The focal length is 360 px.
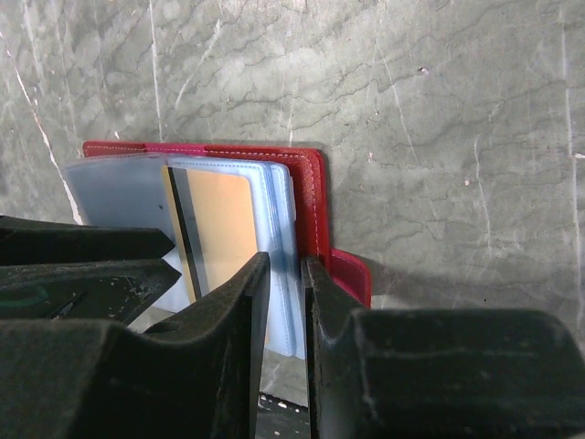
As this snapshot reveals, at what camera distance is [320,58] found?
0.121 meters

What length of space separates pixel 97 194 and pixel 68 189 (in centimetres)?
8.5

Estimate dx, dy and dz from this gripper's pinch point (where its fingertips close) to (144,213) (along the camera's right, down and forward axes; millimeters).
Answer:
(-77, -19, 36)

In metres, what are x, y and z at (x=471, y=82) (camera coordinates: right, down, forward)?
(0.048, -0.038, 0.100)

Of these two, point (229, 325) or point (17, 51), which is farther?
point (17, 51)

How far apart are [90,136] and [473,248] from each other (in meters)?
0.211

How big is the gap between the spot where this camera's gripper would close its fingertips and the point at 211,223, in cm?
4.1

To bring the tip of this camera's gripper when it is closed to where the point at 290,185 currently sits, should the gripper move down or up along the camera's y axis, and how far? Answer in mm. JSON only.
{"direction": "up", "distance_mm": 29}

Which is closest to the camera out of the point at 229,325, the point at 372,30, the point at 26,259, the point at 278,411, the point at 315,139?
the point at 229,325

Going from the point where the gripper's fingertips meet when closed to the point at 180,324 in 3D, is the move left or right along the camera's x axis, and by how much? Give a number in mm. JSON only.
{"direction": "left", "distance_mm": 22}

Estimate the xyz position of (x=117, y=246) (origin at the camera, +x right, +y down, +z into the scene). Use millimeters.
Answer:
(-92, 15, 181)

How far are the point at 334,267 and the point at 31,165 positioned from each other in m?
0.253

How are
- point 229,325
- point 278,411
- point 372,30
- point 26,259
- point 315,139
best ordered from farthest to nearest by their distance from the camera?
point 278,411, point 26,259, point 315,139, point 372,30, point 229,325

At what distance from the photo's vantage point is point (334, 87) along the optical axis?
0.122 m

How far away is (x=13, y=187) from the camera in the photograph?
0.301 meters

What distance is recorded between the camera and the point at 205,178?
0.154 meters

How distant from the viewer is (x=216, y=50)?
142 millimetres

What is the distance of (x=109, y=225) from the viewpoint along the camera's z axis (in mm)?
195

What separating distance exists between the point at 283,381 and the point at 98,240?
4.88 inches

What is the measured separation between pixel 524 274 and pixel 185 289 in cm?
15.8

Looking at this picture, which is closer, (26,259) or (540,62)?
(540,62)

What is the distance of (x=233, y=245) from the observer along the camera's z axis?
161 millimetres

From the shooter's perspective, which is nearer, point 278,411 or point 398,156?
point 398,156

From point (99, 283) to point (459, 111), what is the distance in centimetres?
15.0

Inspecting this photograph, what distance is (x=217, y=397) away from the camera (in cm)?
6.1

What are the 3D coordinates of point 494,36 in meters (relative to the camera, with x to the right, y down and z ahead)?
(0.052, -0.048, 0.094)

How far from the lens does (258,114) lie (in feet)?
0.468
